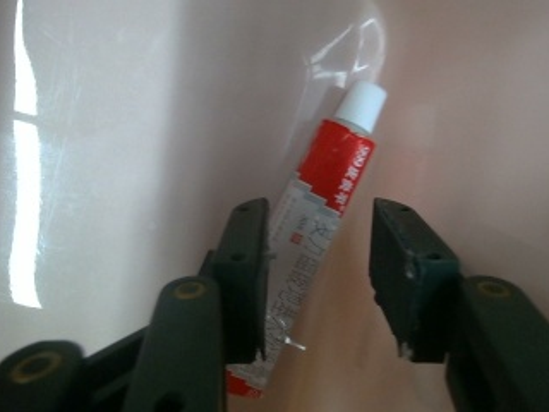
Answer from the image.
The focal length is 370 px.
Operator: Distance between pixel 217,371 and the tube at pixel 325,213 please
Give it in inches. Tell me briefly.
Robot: Best guess: 3.5 inches.
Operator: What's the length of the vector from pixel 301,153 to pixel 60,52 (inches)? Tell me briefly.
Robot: I'd say 3.4 inches.
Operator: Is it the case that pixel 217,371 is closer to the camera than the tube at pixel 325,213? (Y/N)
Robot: Y
